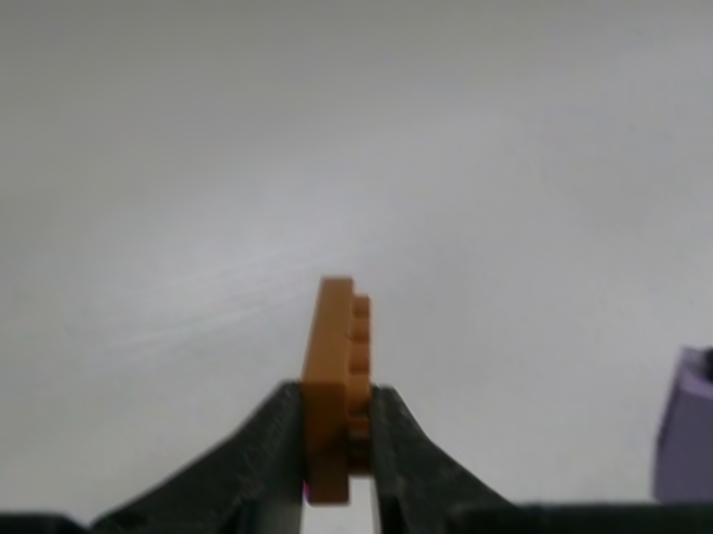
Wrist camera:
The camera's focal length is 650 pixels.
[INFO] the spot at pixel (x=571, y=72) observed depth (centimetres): 53.7
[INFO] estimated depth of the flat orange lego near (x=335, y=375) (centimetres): 13.5
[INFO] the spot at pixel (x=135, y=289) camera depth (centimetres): 33.9
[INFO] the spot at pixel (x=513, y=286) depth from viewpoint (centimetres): 45.0
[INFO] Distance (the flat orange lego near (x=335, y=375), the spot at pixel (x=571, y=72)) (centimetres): 47.4
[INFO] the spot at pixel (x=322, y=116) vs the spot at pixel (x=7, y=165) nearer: spot at pixel (x=7, y=165)
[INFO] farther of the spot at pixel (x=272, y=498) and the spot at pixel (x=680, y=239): spot at pixel (x=680, y=239)
